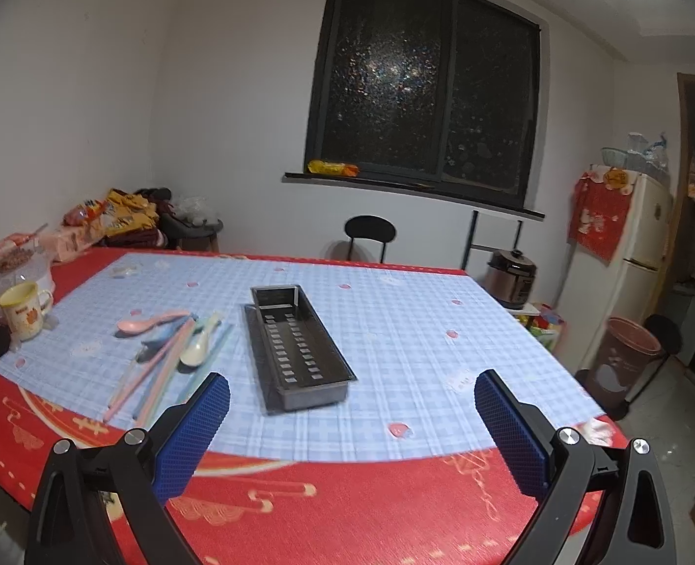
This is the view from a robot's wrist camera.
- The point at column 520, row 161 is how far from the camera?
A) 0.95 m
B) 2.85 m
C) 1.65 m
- C) 1.65 m
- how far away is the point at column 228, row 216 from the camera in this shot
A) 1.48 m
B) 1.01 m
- A) 1.48 m
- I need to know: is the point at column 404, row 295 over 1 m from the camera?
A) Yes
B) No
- B) No
